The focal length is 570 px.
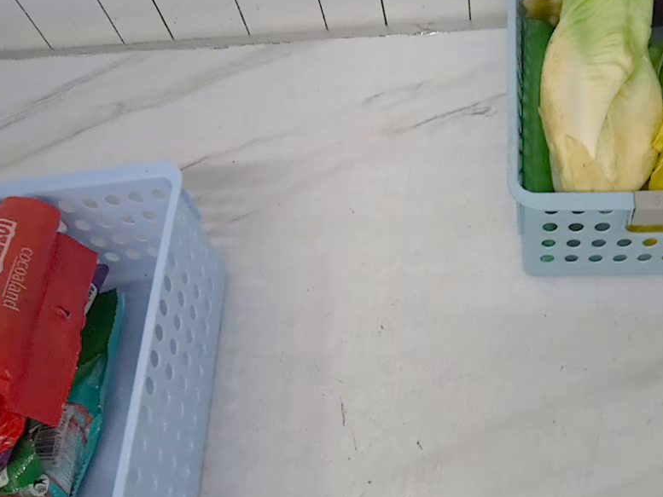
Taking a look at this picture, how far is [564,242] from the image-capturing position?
1.035ft

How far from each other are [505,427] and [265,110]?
0.325 m

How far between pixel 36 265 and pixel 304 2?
344 millimetres

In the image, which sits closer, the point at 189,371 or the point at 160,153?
the point at 189,371

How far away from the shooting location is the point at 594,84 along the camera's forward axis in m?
0.329

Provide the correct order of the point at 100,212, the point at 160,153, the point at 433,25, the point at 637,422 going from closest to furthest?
the point at 637,422 → the point at 100,212 → the point at 160,153 → the point at 433,25

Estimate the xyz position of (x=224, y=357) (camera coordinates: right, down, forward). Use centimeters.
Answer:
(-6.5, 6.8, 39.0)

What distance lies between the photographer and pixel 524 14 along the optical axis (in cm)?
42.0

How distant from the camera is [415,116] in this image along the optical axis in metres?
0.471

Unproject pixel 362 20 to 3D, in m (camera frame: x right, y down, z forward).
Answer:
(0.036, -0.194, 0.582)

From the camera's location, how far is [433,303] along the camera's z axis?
0.368 m

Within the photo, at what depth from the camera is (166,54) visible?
0.596 metres

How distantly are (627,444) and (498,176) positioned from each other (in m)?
0.202

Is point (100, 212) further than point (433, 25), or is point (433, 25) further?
point (433, 25)

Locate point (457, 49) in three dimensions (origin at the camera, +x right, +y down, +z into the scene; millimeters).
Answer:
(110, -153, 502)

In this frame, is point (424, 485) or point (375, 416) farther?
point (375, 416)

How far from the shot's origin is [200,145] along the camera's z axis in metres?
0.516

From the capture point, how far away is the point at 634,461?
0.911ft

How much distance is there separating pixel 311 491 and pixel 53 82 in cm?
45.1

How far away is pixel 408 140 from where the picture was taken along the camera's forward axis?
0.458m

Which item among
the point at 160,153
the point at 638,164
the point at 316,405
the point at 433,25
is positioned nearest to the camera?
the point at 638,164

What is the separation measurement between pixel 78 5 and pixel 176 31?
0.087 meters

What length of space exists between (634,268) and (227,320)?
10.52 inches
